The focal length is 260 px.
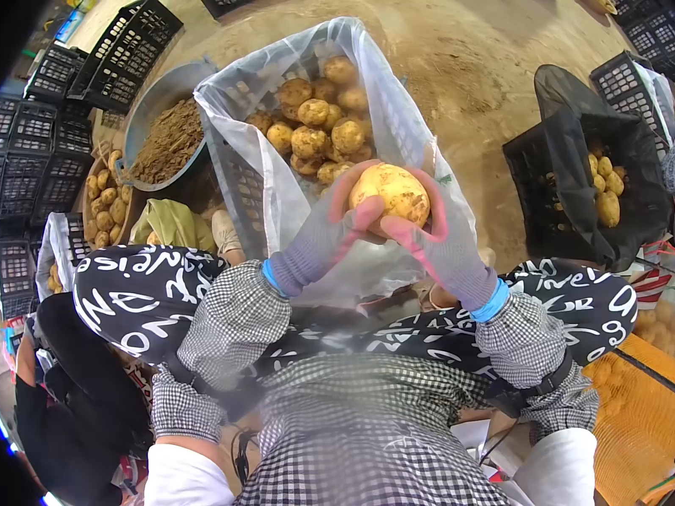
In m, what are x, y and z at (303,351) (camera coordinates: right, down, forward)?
(-0.052, 0.142, 0.358)

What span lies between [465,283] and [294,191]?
373 millimetres

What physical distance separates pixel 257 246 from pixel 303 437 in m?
0.306

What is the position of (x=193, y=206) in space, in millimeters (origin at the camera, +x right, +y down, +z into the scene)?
(-444, -143, 703)

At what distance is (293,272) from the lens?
261 millimetres

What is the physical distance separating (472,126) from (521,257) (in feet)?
1.372

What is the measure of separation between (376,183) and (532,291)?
28.1 centimetres

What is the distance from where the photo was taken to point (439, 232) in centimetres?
24.4

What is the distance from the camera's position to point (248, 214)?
0.442 meters

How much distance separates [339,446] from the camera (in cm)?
19.1

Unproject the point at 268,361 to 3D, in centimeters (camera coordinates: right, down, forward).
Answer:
(-10.6, 16.1, 35.6)

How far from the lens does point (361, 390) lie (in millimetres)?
303

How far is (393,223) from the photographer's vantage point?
0.241 m

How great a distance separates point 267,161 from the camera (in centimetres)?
42.0

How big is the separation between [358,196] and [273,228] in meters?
0.215

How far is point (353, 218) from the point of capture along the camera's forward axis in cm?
24.5

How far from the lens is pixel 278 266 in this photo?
261mm
